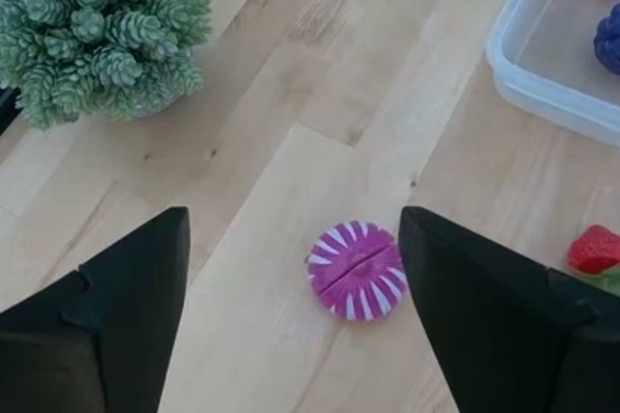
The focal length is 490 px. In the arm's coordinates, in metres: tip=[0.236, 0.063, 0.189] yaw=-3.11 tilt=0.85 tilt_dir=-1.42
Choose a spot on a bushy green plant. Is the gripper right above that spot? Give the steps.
Bushy green plant: pixel (94, 29)
Where the gripper would land: (320, 339)
Gap right in the picture ≈ -0.108 m
Gap up in the picture ≈ 0.145 m
Picture right, in the arm's axes = (cos(yaw), sin(yaw)) = (cos(-3.11), sin(-3.11)) = (-1.000, -0.032)
Picture up, in the arm's axes = (-sin(yaw), cos(yaw)) = (0.032, -1.000)
Move = gap right × picture right + gap up × picture up = -0.108 × (-1.000, -0.032) + 0.145 × (0.032, -1.000) = (0.113, -0.142) m
New position = tip + move = (0.236, 0.063) + (0.113, -0.142) = (0.349, -0.079) m
Length of the move = √(0.113² + (-0.142)²) = 0.181 m
Lined up (within 0.02 m)? 0.181 ≥ 0.02, so no
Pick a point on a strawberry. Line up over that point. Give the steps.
Strawberry: pixel (604, 258)
Where the gripper would land: (320, 339)
Gap right in the picture ≈ 0.150 m
Gap up in the picture ≈ 0.032 m
Picture right, in the arm's axes = (cos(yaw), sin(yaw)) = (cos(-3.11), sin(-3.11)) = (-1.000, -0.032)
Picture up, in the arm's axes = (-sin(yaw), cos(yaw)) = (0.032, -1.000)
Move = gap right × picture right + gap up × picture up = 0.150 × (-1.000, -0.032) + 0.032 × (0.032, -1.000) = (-0.149, -0.037) m
New position = tip + move = (0.236, 0.063) + (-0.149, -0.037) = (0.087, 0.026) m
Length of the move = √((-0.149)² + (-0.037)²) = 0.154 m
Already lined up (within 0.02 m)? 0.154 ≥ 0.02, so no
